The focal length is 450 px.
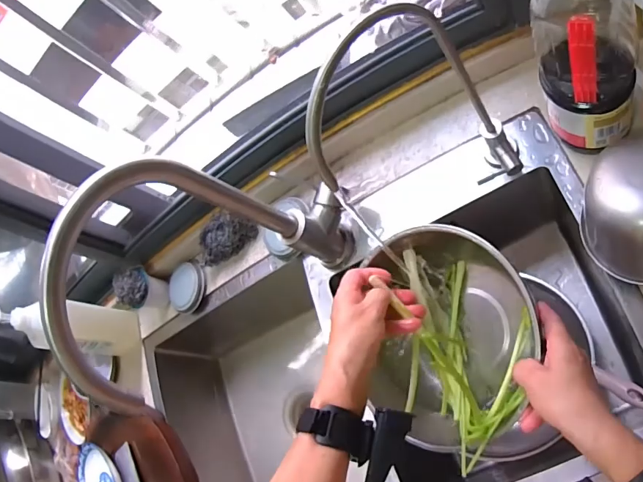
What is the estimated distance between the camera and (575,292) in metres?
0.55

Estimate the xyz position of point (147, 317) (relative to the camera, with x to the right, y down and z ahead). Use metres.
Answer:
(-0.320, 0.128, 0.759)

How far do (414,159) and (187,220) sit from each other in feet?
1.16

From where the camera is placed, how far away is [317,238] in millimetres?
539

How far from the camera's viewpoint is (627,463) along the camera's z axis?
0.793 ft

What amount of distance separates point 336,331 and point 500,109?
33.7 centimetres

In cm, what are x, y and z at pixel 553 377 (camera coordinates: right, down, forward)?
(17.6, 10.9, 30.6)

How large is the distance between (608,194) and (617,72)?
0.12m

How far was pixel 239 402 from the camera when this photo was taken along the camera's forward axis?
0.81 m

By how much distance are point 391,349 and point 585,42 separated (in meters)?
0.39

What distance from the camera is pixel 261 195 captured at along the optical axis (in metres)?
0.66

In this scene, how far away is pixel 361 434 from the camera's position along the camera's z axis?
360 millimetres

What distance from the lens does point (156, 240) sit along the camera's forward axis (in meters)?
0.70

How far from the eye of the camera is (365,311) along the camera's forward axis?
41.2 centimetres

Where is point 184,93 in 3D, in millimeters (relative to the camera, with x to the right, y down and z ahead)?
(-290, -285, 840)

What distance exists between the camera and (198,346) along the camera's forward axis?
2.785ft
